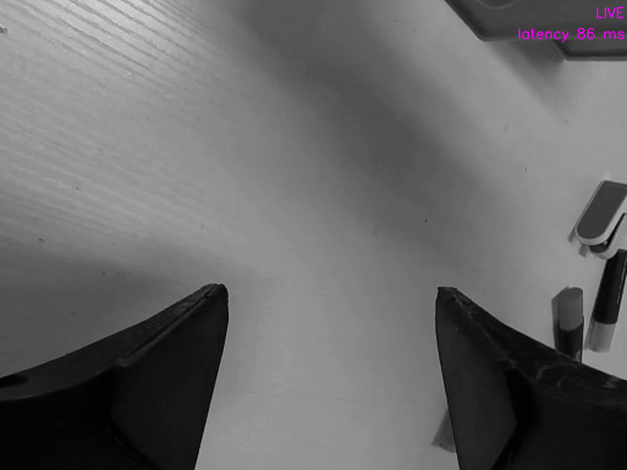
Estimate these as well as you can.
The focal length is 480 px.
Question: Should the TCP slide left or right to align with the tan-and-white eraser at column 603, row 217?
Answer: right

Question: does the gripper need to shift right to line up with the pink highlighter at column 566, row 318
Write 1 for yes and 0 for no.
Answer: 1

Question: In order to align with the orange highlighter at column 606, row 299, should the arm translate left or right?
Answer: Right, judging by the image.

